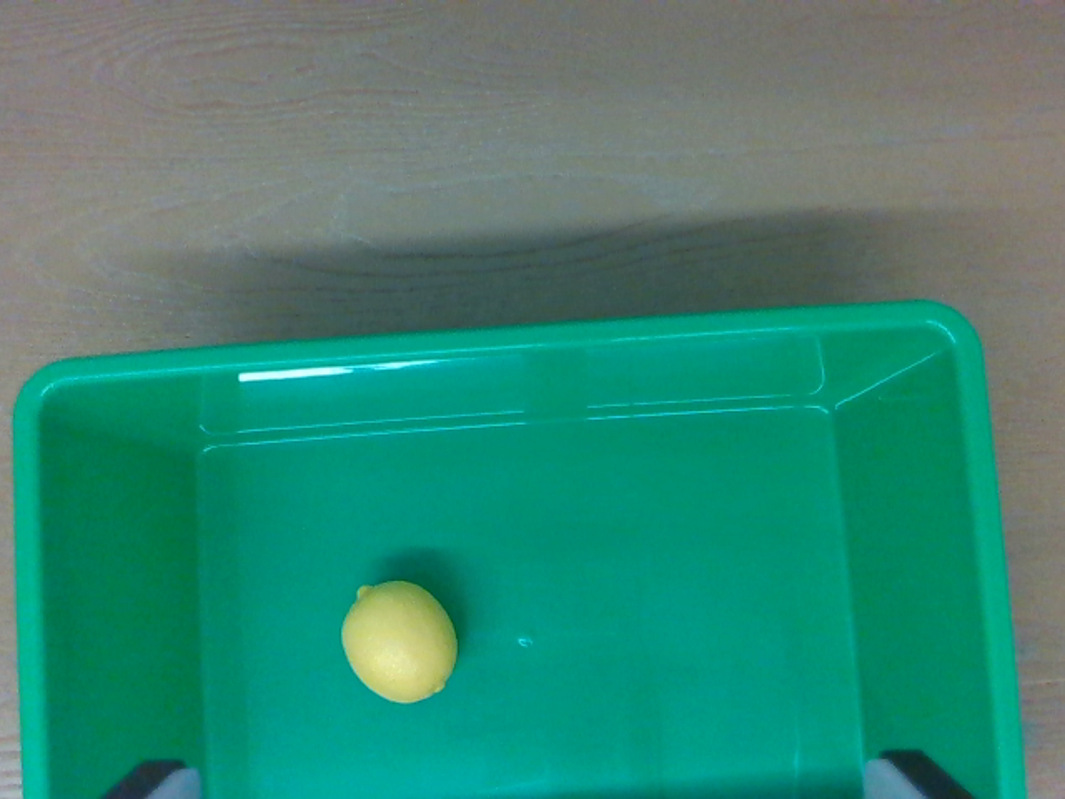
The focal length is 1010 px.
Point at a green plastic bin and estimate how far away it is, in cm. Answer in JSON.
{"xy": [704, 540], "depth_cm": 53.9}
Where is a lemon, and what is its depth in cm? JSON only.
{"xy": [401, 645], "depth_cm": 48.7}
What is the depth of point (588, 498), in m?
0.542
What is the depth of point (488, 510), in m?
0.544
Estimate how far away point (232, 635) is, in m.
0.544
